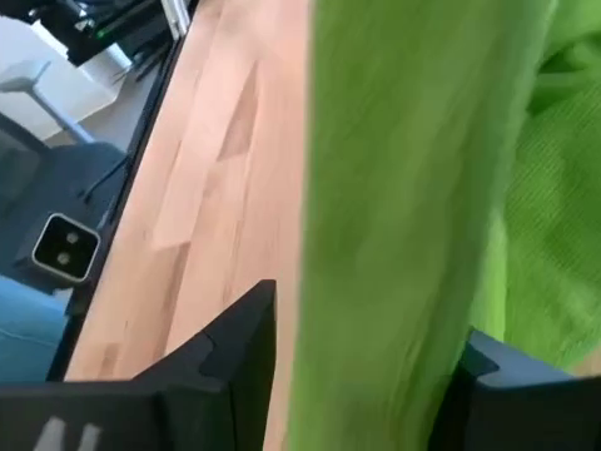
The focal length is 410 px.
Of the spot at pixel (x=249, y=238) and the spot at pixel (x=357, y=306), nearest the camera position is the spot at pixel (x=357, y=306).
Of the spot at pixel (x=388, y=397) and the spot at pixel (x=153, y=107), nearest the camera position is the spot at pixel (x=388, y=397).
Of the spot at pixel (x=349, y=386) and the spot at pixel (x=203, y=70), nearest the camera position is the spot at pixel (x=349, y=386).
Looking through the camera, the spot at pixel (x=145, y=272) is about 29.2 centimetres away.
